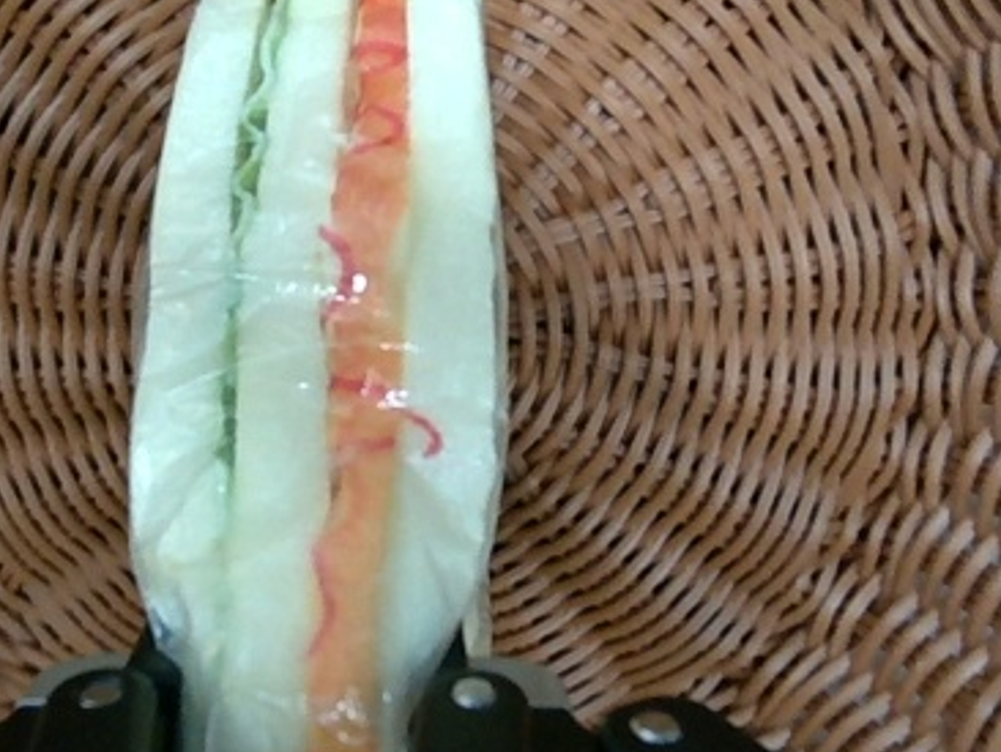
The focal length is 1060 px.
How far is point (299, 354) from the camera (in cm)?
13.9
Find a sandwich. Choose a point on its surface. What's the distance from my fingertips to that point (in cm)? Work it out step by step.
Where the fingertips would meet: pixel (319, 611), depth ≈ 16.3 cm
Sandwich: pixel (324, 370), depth ≈ 13.8 cm
Forward = object depth - fingertip depth = 13.8 - 16.3 = -2.5 cm
Right of the fingertips ≈ 0.2 cm
Down from the fingertips ≈ -3.9 cm
Total distance = sqrt(forward^2 + right^2 + down^2) = sqrt((-2.5)^2 + 0.2^2 + (-3.9)^2) = 4.6 cm
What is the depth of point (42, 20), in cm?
20.9
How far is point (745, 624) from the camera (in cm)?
22.5
